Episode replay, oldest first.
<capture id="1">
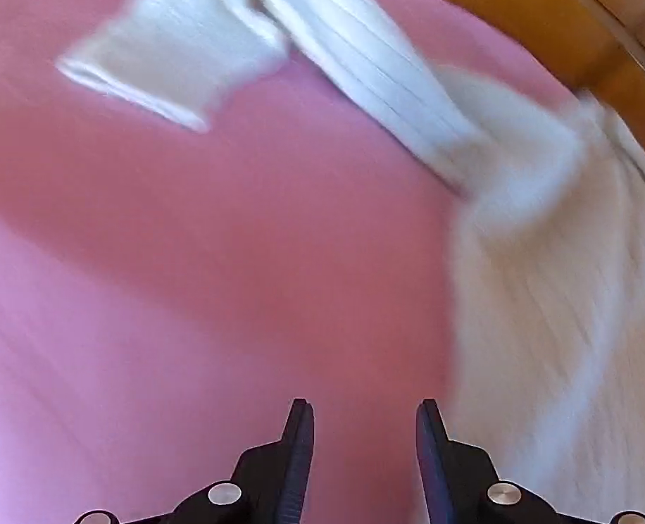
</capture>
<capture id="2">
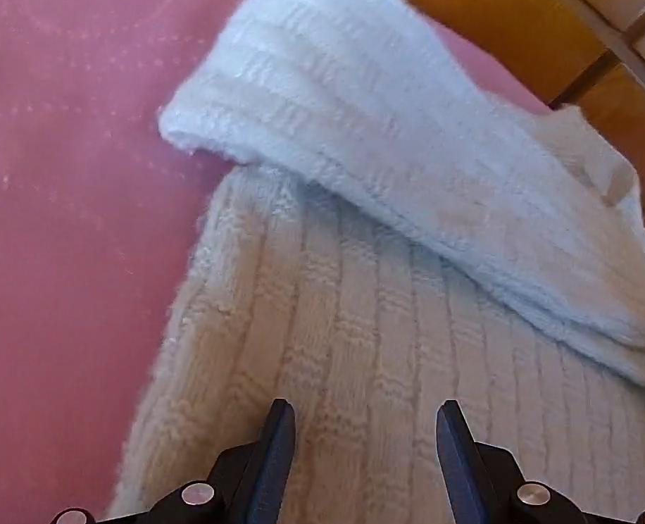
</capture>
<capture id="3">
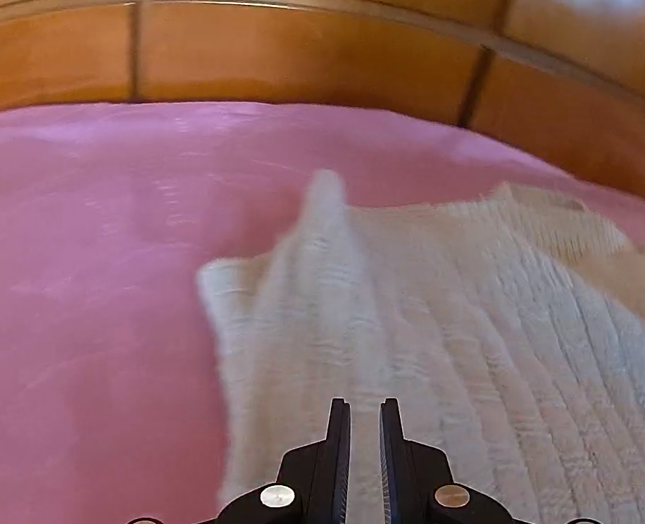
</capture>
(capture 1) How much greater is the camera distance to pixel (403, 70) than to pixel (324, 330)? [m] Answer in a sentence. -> The gap is 0.077 metres.
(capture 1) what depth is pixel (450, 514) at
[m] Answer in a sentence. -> It's roughly 0.069 metres from the lens.
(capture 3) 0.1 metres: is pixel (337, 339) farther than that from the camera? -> yes
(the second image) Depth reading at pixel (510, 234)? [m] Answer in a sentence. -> It's 0.187 metres away.
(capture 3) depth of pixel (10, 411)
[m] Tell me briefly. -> Approximately 0.161 metres.
